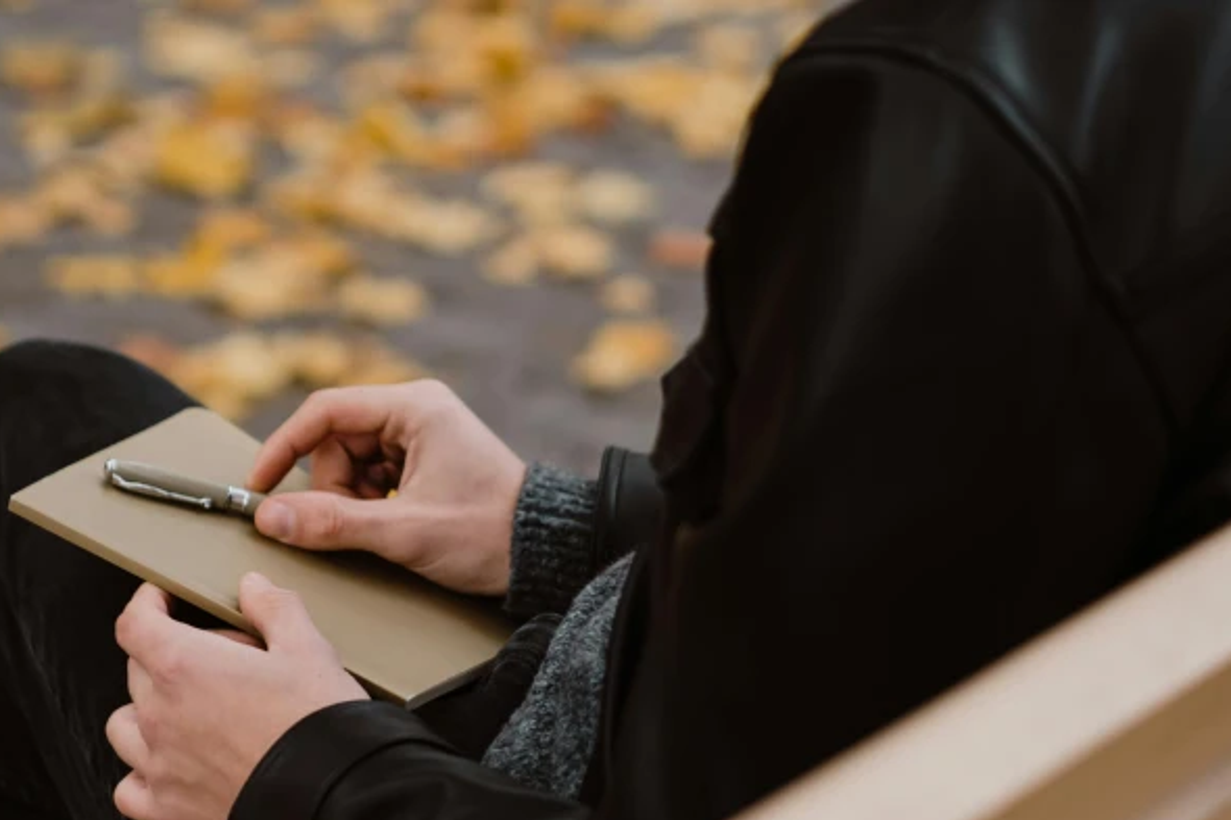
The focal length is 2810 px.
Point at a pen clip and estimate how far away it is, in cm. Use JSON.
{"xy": [159, 493], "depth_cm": 133.7}
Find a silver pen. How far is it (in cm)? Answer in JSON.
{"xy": [180, 489], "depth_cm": 134.4}
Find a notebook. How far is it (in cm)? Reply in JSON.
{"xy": [228, 547], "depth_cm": 132.6}
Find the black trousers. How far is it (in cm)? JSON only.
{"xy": [15, 700], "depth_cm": 136.6}
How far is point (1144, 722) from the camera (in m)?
0.917
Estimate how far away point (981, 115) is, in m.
0.911
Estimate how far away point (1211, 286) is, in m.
0.936
